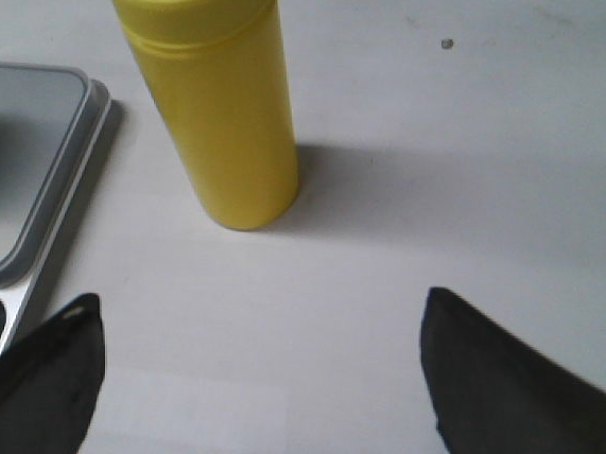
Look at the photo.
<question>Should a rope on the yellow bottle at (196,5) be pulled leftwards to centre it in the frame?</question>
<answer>No</answer>
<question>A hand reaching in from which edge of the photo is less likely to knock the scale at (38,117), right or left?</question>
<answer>Right</answer>
